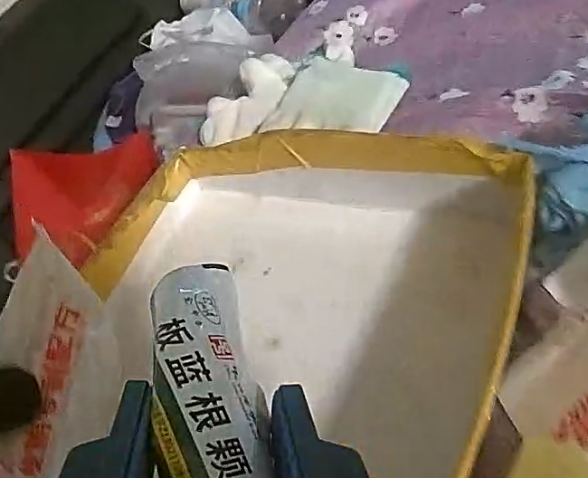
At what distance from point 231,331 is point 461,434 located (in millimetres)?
96

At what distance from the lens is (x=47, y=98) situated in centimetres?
109.7

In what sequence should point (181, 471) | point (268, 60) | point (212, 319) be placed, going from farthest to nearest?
1. point (268, 60)
2. point (212, 319)
3. point (181, 471)

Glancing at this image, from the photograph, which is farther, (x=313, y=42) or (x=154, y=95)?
(x=154, y=95)

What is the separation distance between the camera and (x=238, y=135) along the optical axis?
34.7cm

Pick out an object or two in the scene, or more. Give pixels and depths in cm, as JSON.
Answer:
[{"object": "pouch", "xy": [47, 348], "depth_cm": 16.3}]

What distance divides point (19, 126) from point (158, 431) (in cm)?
112.9

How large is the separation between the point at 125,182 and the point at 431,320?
2.213 ft

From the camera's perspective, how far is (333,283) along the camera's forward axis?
0.243 metres

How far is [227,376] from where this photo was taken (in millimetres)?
114

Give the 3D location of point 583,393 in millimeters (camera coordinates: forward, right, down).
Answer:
(152, 91, 46)

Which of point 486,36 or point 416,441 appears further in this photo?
point 486,36

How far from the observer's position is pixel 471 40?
1.108ft

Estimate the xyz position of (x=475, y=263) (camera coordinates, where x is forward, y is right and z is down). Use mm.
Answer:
(217, 73, 10)

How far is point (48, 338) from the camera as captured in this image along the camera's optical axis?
16.4 cm

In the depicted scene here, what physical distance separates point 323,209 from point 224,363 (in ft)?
0.516

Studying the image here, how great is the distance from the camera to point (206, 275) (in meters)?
0.136

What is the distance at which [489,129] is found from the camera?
269mm
